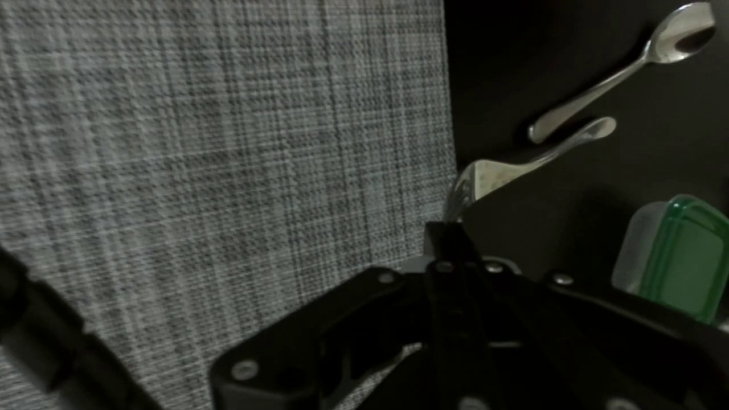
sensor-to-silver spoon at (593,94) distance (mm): 261
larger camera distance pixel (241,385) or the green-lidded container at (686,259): green-lidded container at (686,259)
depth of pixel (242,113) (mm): 175
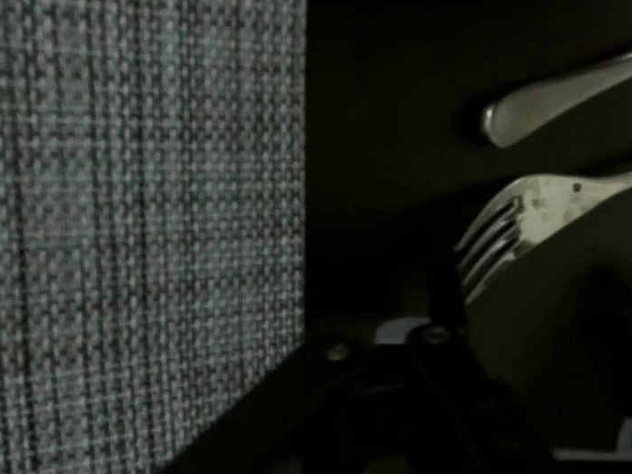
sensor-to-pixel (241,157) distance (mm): 146
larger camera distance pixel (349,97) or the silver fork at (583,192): silver fork at (583,192)
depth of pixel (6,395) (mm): 134
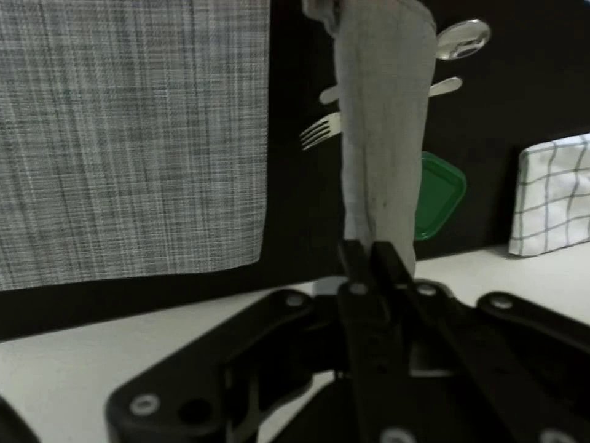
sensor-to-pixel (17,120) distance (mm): 366
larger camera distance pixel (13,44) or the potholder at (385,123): pixel (13,44)
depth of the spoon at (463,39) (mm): 430
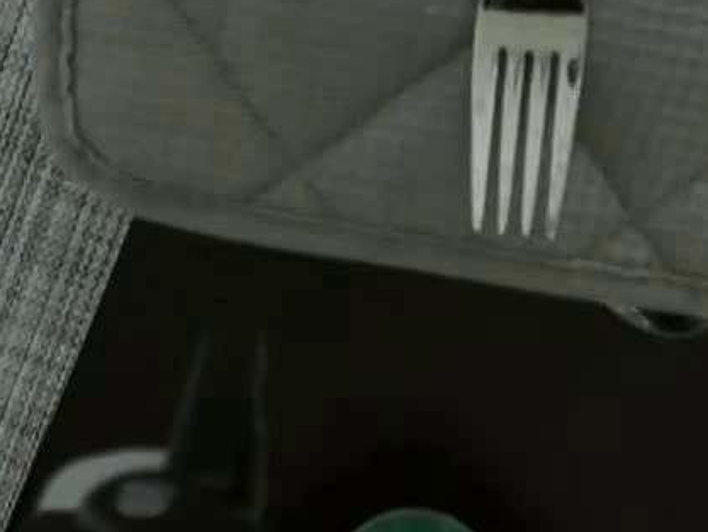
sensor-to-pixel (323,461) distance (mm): 409
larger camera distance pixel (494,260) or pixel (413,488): pixel (413,488)
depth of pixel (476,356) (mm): 396
